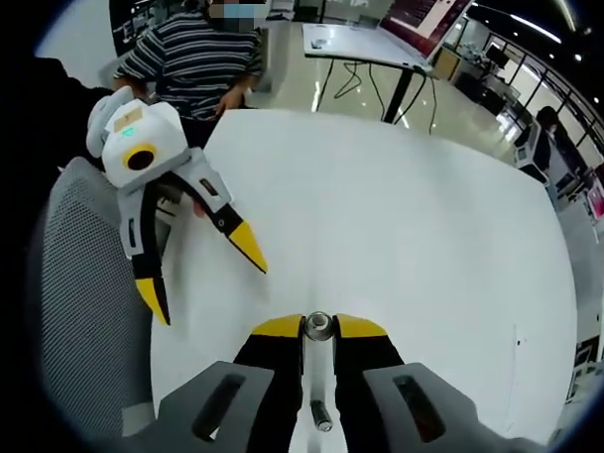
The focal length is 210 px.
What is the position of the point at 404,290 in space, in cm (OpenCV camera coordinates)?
(12.8, 8.2, 23.5)

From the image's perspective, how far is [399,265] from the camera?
0.25 metres

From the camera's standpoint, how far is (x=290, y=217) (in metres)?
0.28

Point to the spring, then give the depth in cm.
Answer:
(318, 324), 11.7 cm

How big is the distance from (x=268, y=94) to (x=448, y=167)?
1.99 metres

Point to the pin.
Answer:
[320, 417]

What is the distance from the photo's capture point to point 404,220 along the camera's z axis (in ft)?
0.93

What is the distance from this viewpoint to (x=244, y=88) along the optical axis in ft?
2.30

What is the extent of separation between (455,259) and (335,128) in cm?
31.9

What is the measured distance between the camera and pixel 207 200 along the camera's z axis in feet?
0.57

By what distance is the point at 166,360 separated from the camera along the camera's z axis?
17.5 cm

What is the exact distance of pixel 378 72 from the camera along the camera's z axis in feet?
7.18

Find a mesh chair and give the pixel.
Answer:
[85,318]

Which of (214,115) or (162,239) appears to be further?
(214,115)

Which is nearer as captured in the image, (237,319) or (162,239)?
(237,319)

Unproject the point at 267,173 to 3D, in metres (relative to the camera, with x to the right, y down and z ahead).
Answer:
(-0.053, -0.079, 0.308)

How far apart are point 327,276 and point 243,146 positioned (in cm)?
25.5

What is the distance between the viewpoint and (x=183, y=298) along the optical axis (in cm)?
21.5

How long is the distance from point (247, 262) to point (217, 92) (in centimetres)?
74.1

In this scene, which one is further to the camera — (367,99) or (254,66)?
(367,99)
